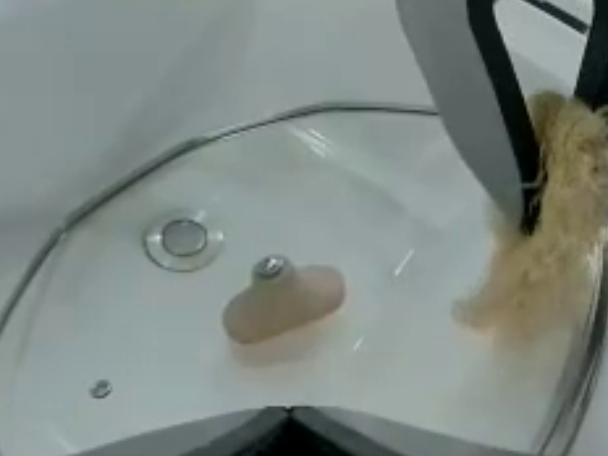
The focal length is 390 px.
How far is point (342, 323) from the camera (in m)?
0.269
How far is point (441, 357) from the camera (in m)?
0.241
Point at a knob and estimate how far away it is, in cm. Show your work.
Position in the image: (286, 310)
Edge pixels: (224, 315), (338, 270)
Apparent span = √((338 − 224)² + (315 − 270)²) = 123 px
Actual span ≈ 7.6 cm
Distance = focal length × actual span / apparent span = 390 × 7.6 / 123 = 24.1 cm
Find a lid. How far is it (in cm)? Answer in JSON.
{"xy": [127, 336], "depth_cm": 24.0}
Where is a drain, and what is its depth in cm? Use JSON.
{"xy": [179, 239], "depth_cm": 29.7}
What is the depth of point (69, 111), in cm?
23.9
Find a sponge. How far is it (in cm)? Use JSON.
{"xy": [546, 245], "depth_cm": 9.4}
